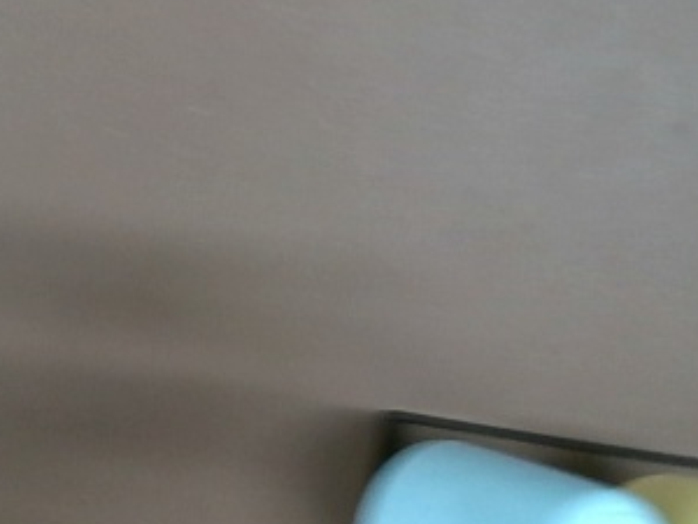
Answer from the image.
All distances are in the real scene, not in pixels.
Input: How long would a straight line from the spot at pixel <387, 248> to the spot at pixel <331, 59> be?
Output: 0.090 meters
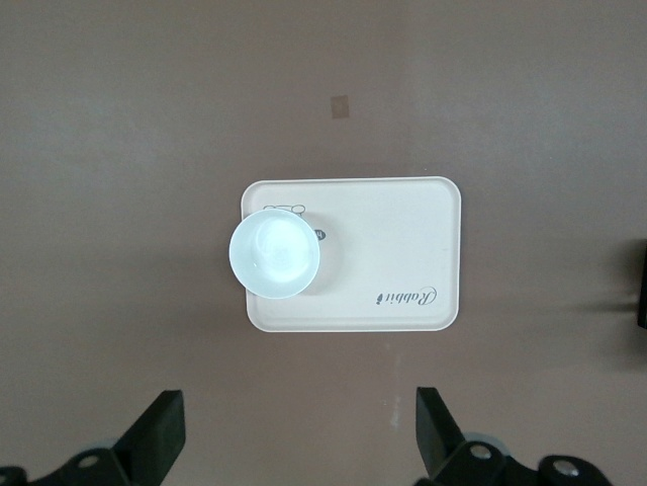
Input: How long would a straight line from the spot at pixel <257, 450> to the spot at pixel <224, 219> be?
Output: 0.364 meters
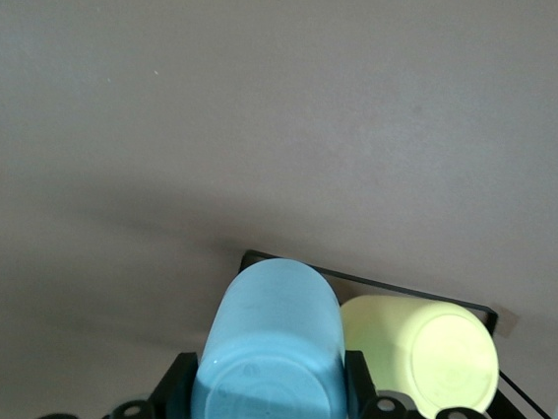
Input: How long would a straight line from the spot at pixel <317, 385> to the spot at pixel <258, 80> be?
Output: 0.258 meters
